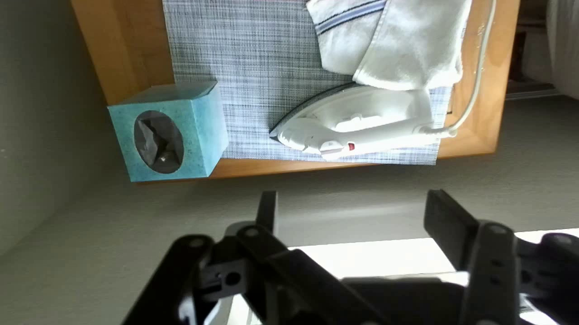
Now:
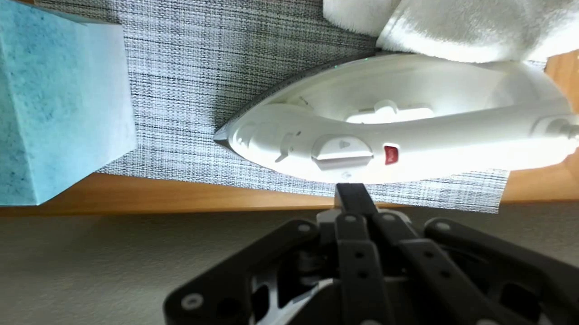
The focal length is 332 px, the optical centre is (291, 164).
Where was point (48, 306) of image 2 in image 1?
[190, 228]
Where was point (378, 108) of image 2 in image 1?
[352, 118]
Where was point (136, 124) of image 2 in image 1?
[227, 130]
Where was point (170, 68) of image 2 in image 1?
[243, 100]
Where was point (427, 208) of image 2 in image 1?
[393, 164]
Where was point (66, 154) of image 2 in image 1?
[212, 154]
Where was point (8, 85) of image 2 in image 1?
[197, 131]
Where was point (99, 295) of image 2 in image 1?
[214, 222]
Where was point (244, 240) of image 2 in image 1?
[288, 189]
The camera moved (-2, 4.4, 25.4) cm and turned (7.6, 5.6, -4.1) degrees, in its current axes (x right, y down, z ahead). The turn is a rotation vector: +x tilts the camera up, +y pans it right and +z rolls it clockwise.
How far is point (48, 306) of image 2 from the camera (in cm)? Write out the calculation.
Match in image 1: (190, 228)
Lens distortion: small
Corrected for the turn = (190, 228) rotated by (-7.6, -5.6, 4.1) degrees = (143, 269)
Parallax in x = 143 - 48 = 95 px
Pixels from centre = 143 - 291 = -148 px
Depth = (focal length × move right - pixels from centre × move ahead) / parallax = (332 × (-2) - (-148) × 25.4) / 95 = (-664 - (-3759.2)) / 95 = 3095.2 / 95 = 32.6 cm
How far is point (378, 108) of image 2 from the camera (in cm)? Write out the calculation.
Match in image 1: (352, 118)
Lens distortion: small
Corrected for the turn = (352, 118) rotated by (-7.6, -5.6, 4.1) degrees = (320, 166)
Parallax in x = 320 - 378 = -58 px
Pixels from centre = 320 - 291 = 29 px
Depth = (focal length × move right - pixels from centre × move ahead) / parallax = (332 × (-2) - 29 × 25.4) / (-58) = (-664 - 736.6) / (-58) = -1400.6 / (-58) = 24.1 cm
